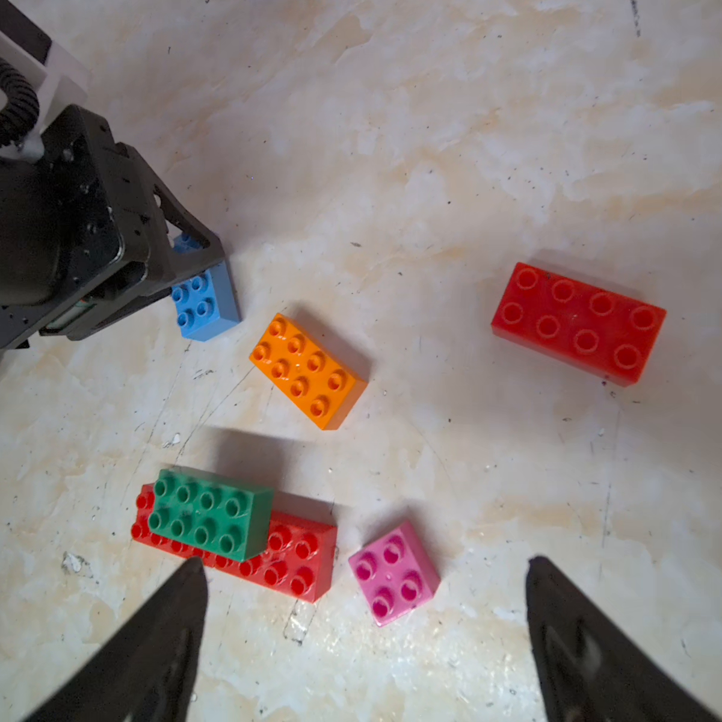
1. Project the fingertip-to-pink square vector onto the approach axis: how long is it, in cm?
roughly 7cm
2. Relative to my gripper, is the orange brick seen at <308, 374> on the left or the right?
left
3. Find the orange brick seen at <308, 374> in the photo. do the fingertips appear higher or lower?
lower
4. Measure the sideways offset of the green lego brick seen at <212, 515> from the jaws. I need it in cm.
left by 8cm
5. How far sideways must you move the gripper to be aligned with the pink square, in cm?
right by 2cm
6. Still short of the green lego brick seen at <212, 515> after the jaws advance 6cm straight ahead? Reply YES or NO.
YES
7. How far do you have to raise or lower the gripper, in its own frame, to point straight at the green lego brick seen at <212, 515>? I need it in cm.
down by 8cm
